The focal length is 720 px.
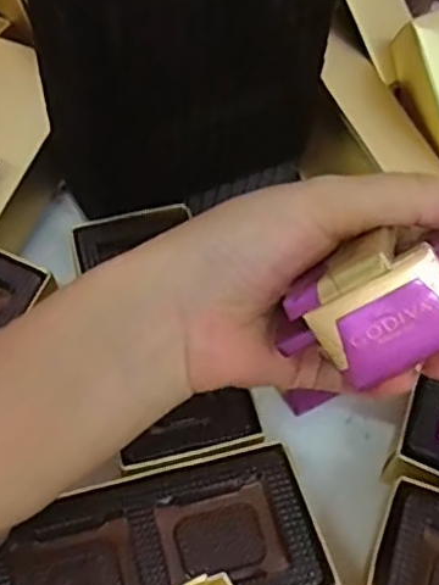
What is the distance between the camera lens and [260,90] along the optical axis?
0.999 feet

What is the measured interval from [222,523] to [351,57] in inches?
8.41

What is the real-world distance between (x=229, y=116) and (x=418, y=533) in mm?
179

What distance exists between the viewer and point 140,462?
25.9 centimetres

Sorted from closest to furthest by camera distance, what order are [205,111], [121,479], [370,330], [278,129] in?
1. [370,330]
2. [121,479]
3. [205,111]
4. [278,129]

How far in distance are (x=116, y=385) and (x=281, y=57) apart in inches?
6.22

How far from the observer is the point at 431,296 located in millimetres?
201

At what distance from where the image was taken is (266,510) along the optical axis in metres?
0.26

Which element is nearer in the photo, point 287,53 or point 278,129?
point 287,53

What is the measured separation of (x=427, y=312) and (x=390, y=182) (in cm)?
4.1

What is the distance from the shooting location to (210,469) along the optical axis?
0.26 metres

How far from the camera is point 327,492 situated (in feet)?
0.97

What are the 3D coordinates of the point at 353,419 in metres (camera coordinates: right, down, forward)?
(0.057, 0.054, 0.309)

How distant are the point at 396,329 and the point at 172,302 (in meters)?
0.07

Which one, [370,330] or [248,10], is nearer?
[370,330]

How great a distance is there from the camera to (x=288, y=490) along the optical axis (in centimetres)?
25.9

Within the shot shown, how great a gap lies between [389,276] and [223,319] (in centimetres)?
5.1

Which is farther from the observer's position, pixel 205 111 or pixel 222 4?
pixel 205 111

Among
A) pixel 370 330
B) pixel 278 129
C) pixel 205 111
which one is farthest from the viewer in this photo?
pixel 278 129

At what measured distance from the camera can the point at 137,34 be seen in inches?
10.33

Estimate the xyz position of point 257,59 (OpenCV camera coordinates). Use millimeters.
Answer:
(15, -94, 290)

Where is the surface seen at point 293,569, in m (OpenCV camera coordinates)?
(0.025, 0.093, 0.244)

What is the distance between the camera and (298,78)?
312mm
